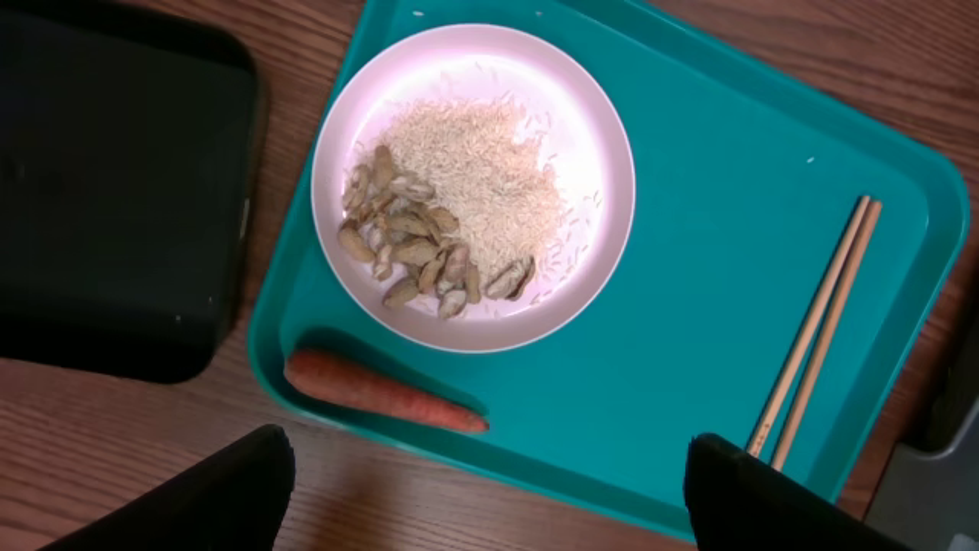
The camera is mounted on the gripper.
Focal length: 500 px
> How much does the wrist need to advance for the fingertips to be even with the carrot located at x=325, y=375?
6.3 in.
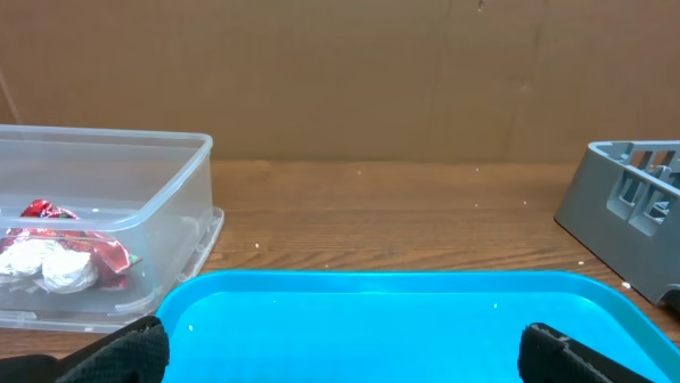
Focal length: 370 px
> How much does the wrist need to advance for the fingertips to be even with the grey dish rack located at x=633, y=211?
10.4 in.
